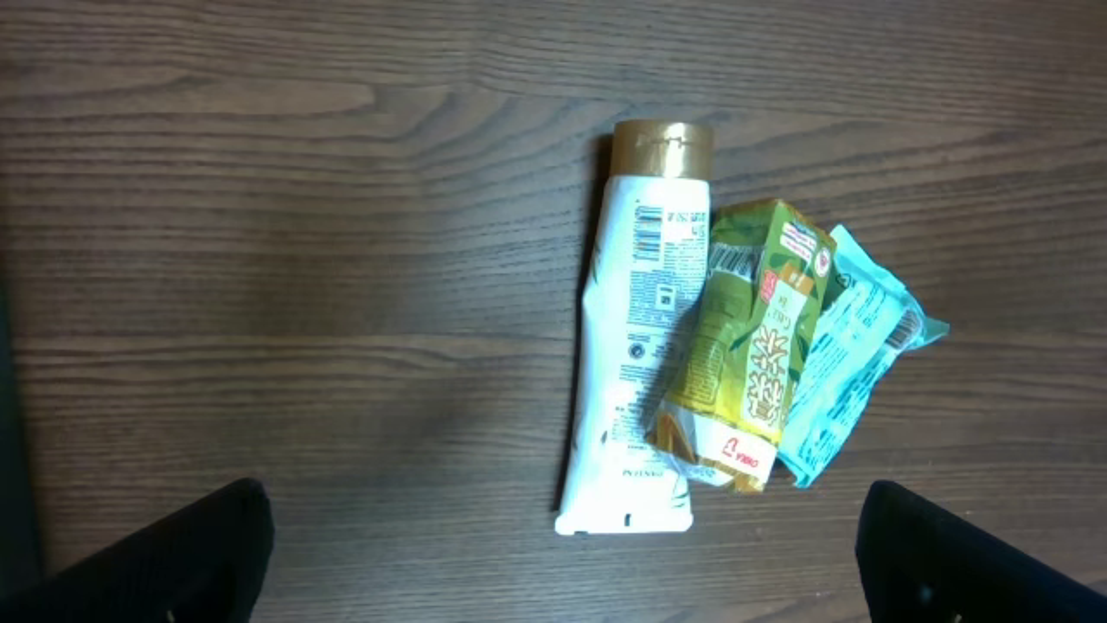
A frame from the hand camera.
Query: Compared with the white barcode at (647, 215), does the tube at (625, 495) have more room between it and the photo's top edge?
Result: yes
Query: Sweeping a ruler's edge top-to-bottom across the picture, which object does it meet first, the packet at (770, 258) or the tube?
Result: the packet
